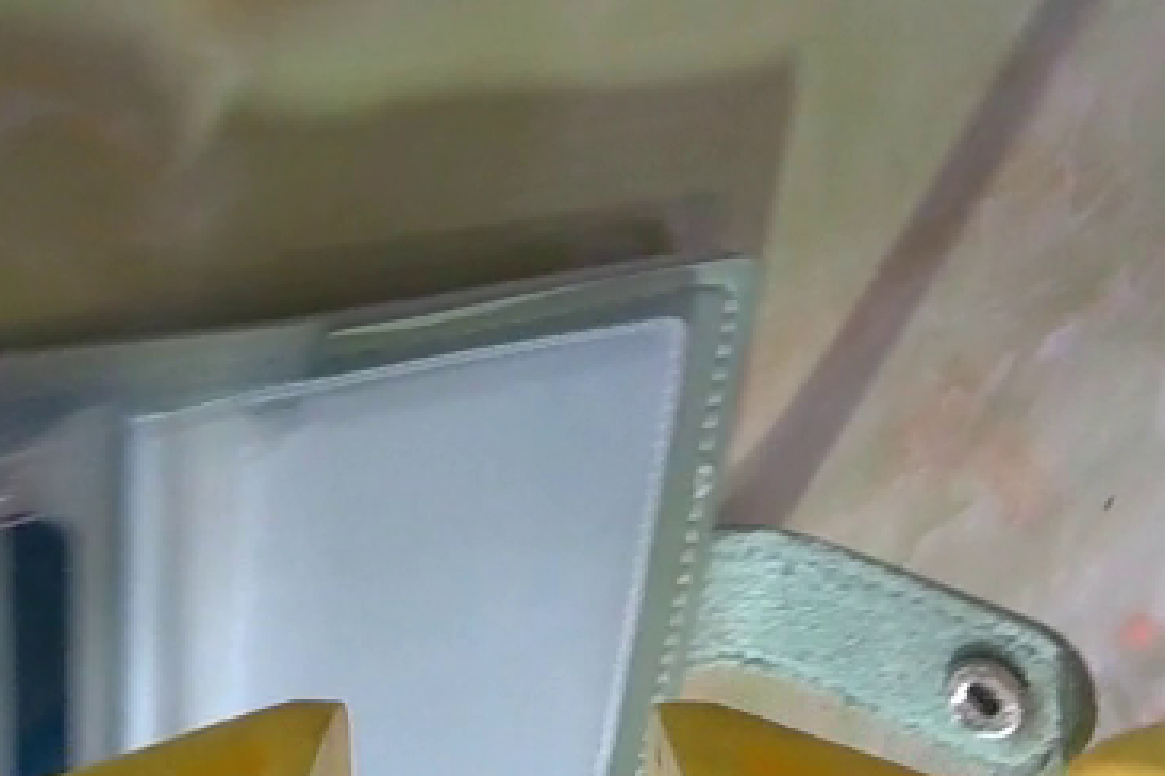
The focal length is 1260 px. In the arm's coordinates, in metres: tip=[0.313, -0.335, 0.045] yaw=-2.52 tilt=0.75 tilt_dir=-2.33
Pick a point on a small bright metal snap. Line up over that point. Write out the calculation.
Small bright metal snap: pixel (987, 697)
Going straight down, the gripper lands at: (325, 557)
Offset right in the image ≈ 0.076 m
Offset up in the image ≈ -0.040 m
Image right, in the arm's axes = (cos(yaw), sin(yaw)) = (cos(-2.52), sin(-2.52)) = (-0.813, -0.582)
Image up, in the arm's axes = (-sin(yaw), cos(yaw)) = (0.582, -0.813)
Move = offset right × image right + offset up × image up = 0.076 × (-0.813, -0.582) + (-0.040) × (0.582, -0.813) = (-0.085, -0.012) m
Target = tip + move = (0.313, -0.335) + (-0.085, -0.012) = (0.228, -0.347) m
Distance to move = √((-0.085)² + (-0.012)²) = 0.086 m
Lined up already (within 0.02 m)? 0.086 ≥ 0.02, so no
